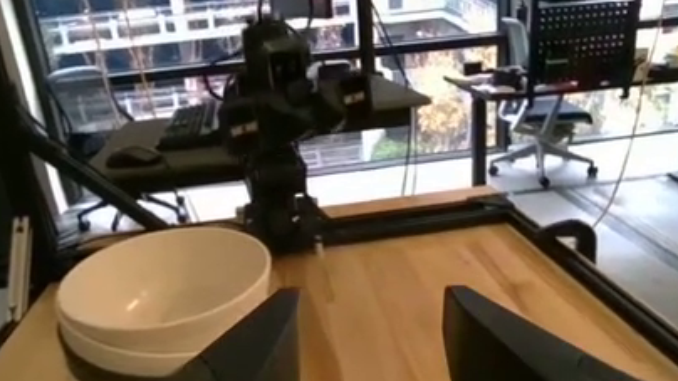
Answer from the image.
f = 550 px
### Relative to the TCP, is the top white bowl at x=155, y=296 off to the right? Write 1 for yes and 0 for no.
0

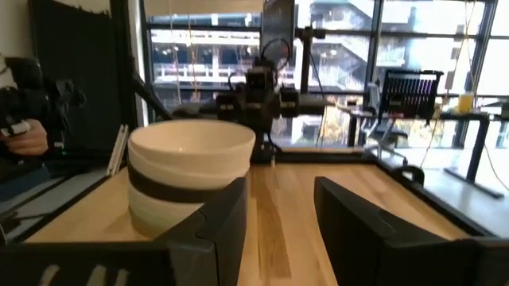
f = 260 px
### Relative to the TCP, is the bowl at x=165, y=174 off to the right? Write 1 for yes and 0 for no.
0

